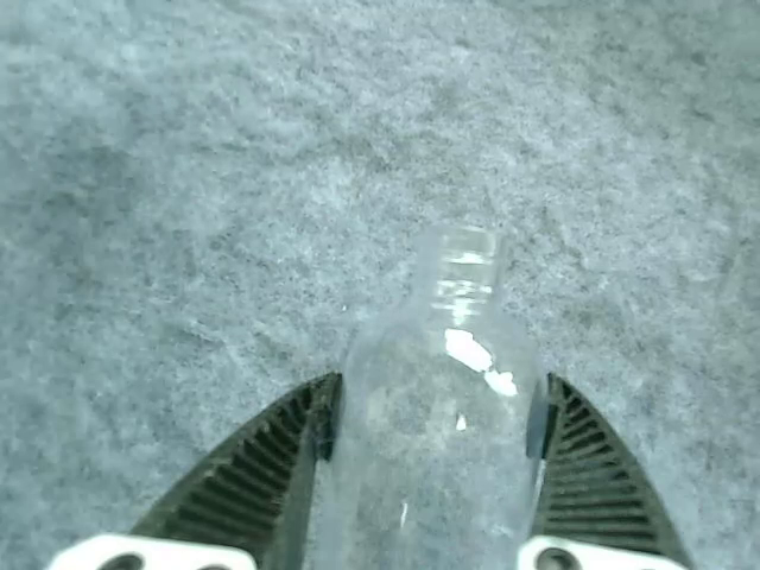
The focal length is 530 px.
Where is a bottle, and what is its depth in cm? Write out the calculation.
Pixel: (392, 469)
Edges: (344, 392), (545, 417)
Size in the image = sqrt((545 - 344)^2 + (417 - 392)^2) = 203 px
Physical size ≈ 4.4 cm
Depth = focal length * physical size / size in the image = 530 * 4.4 / 203 = 11.5 cm
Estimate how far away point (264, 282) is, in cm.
16.1
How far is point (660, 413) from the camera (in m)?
0.16
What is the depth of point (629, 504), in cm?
8.6
